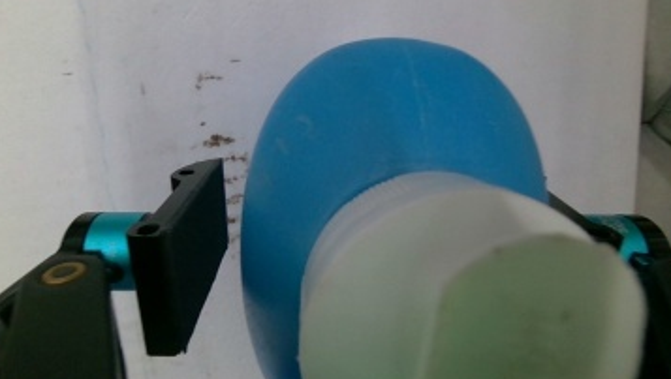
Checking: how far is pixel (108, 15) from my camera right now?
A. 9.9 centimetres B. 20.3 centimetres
B
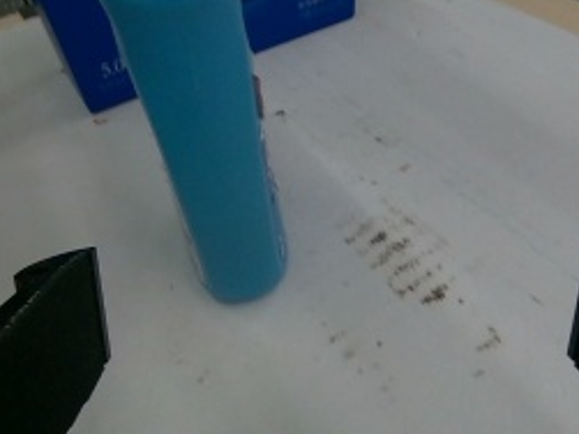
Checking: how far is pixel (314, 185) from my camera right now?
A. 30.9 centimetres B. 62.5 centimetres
A
